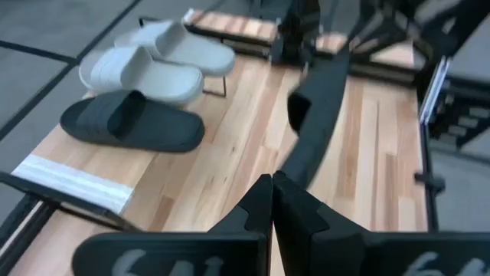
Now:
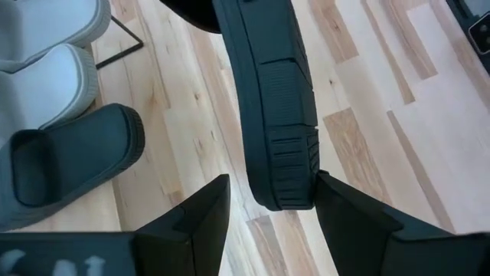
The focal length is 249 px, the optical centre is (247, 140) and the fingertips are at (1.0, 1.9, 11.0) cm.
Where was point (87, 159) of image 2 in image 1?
[156, 131]
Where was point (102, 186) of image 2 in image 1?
[147, 153]
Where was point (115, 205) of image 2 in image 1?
[144, 169]
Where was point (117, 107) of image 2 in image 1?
[198, 119]
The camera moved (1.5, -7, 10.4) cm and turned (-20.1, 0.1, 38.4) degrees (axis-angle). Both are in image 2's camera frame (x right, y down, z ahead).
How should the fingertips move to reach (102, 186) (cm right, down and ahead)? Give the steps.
In image 1: (147, 153)
Lens distortion: small
With the camera's turn undone = (147, 153) rotated by (20.1, -0.1, -38.4) degrees = (148, 131)
Parallax in y = 131 - 186 = -55 px
Pixels from centre = 131 - 140 = -9 px
Depth = (focal length * move down - pixels from centre * move ahead) / parallax = (249 * (-7) - (-9) * 10.4) / (-55) = (-1743 - (-93.6)) / (-55) = -1649.4 / (-55) = 30.0 cm
Right of the camera = (x - centre x) * depth / focal length = (102 - 247) * 30.0 / 249 = -17.5 cm
Down from the camera = (y - centre y) * depth / focal length = (186 - 140) * 30.0 / 249 = 5.5 cm
Offset = (right, down, depth) - fingertips = (-17.5, 5.5, 30.0) - (1.0, 1.9, 11.0) = (-18.5, 3.6, 19.0) cm
If I closed now, would that point be between the fingertips? no
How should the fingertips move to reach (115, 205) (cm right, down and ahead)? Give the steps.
In image 1: (144, 169)
Lens distortion: small
With the camera's turn undone = (144, 169) rotated by (20.1, -0.1, -38.4) degrees = (158, 145)
Parallax in y = 145 - 205 = -60 px
Pixels from centre = 145 - 140 = 5 px
Depth = (focal length * move down - pixels from centre * move ahead) / parallax = (249 * (-7) - 5 * 10.4) / (-60) = (-1743 - 52) / (-60) = -1795 / (-60) = 29.9 cm
Right of the camera: about -16.1 cm
Down from the camera: about 7.8 cm
Offset = (right, down, depth) - fingertips = (-16.1, 7.8, 29.9) - (1.0, 1.9, 11.0) = (-17.1, 5.9, 18.9) cm
If I closed now, would that point be between the fingertips? no
